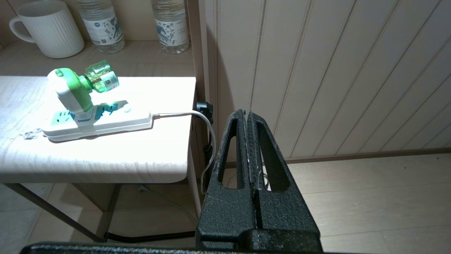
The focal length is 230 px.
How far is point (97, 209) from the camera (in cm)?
106.0
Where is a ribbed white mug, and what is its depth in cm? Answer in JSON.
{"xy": [63, 46], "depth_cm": 52.7}
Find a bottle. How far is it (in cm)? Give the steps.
Pixel: (96, 10)
Opposite edges: (87, 29), (116, 19)
Size in pixels = √((116 - 87)² + (29 - 19)²) = 31 px
Physical size ≈ 7.0 cm
Depth = focal length · physical size / size in pixels = 230 · 7.0 / 31 = 51.9 cm
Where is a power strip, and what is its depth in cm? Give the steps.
Pixel: (116, 117)
Opposite edges: (41, 128), (149, 112)
Size in pixels = √((149 - 41)² + (128 - 112)²) = 109 px
Physical size ≈ 17.0 cm
Depth = focal length · physical size / size in pixels = 230 · 17.0 / 109 = 35.9 cm
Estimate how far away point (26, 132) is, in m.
0.396
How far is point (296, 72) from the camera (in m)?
0.801
